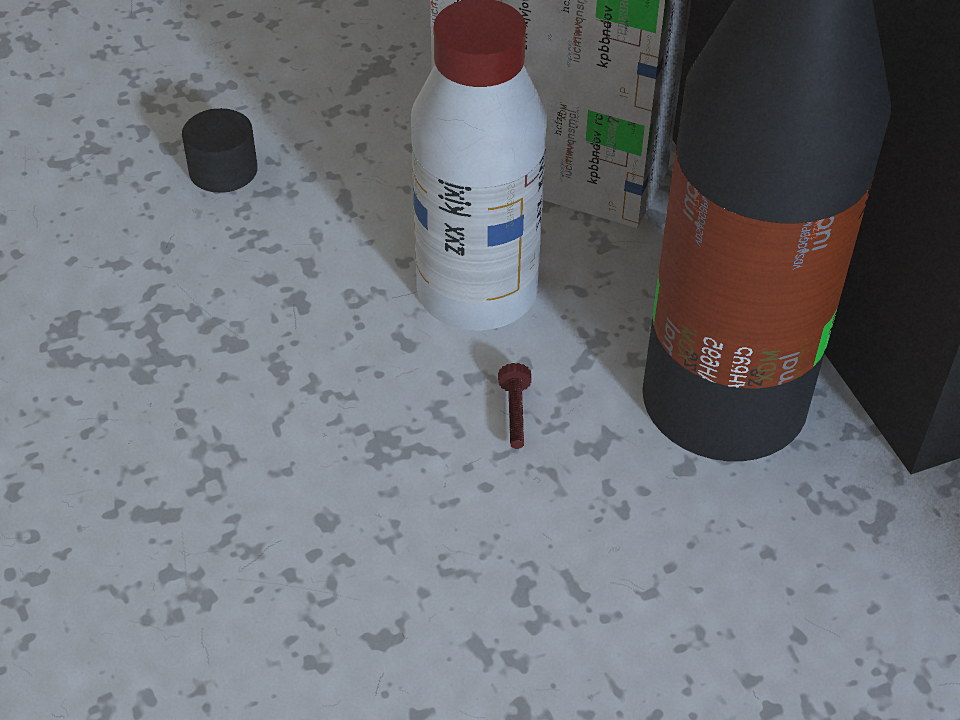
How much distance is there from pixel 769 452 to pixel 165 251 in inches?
9.67

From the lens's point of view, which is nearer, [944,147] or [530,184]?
[944,147]

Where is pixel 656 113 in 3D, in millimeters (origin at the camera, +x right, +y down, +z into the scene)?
(66, -93, 563)

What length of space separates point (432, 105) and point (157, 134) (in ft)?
0.596

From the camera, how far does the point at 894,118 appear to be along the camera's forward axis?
1.541 ft

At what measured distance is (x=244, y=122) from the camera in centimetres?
60.7

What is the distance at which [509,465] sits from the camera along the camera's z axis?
1.713 feet

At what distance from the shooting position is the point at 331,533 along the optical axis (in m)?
0.503

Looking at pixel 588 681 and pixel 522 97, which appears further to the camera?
pixel 522 97

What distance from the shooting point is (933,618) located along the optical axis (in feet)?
1.586

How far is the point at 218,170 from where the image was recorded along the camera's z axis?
0.602m

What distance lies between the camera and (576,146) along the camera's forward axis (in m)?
0.581

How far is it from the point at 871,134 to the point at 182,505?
255 millimetres

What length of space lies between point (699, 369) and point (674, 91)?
0.139 m

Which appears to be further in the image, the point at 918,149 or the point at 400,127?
the point at 400,127

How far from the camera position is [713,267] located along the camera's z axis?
18.10 inches

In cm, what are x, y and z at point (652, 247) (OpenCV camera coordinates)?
(6.8, -4.4, 59.3)
